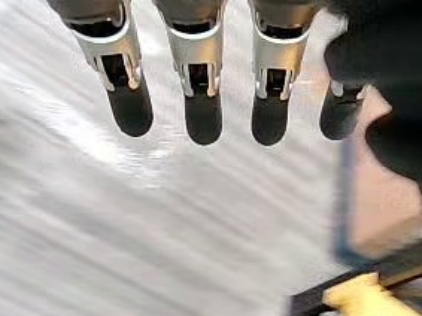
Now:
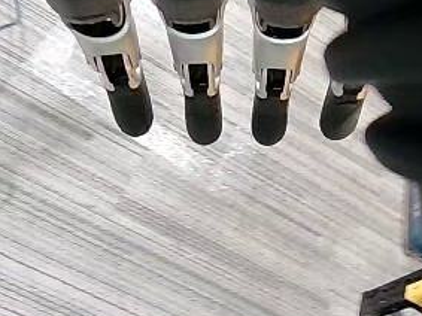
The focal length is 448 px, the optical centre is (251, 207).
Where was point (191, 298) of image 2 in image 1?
[113, 300]
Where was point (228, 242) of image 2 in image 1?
[156, 243]
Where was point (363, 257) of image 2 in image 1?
[289, 261]
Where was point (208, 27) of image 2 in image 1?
on the gripper
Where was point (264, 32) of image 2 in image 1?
on the gripper
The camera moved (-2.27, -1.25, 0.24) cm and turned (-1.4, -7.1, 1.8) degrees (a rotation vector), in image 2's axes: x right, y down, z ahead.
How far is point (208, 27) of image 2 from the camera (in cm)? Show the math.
Same point in image 1: it moves with the camera, so can't triangulate
Depth by eye: about 13.9 cm
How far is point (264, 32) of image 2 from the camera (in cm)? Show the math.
Same point in image 1: it moves with the camera, so can't triangulate
Depth by eye: about 13.3 cm
